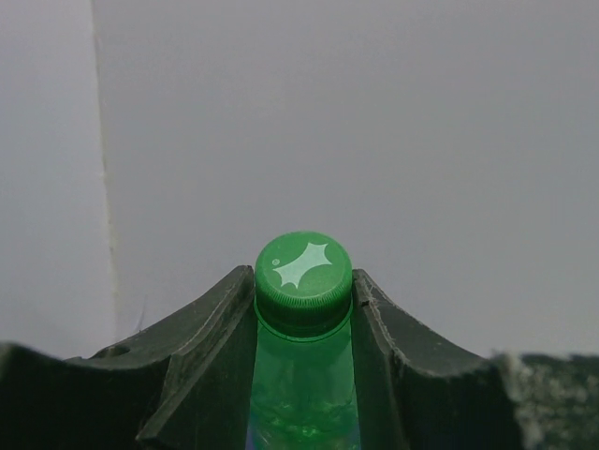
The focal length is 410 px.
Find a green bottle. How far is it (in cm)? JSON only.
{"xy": [302, 403], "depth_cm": 14.0}
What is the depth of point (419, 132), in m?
0.29
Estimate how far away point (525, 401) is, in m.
0.03
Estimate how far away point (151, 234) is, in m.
0.37
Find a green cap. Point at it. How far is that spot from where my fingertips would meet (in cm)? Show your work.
Where the fingertips would meet: pixel (302, 276), depth ≈ 14.9 cm
Green cap: pixel (302, 266), depth ≈ 12.2 cm
Forward = object depth - fingertip depth = 12.2 - 14.9 = -2.7 cm
Right of the fingertips ≈ 0.1 cm
Down from the fingertips ≈ -0.6 cm
Total distance = √(forward² + right² + down²) = √((-2.7)² + 0.1² + (-0.6)²) = 2.8 cm
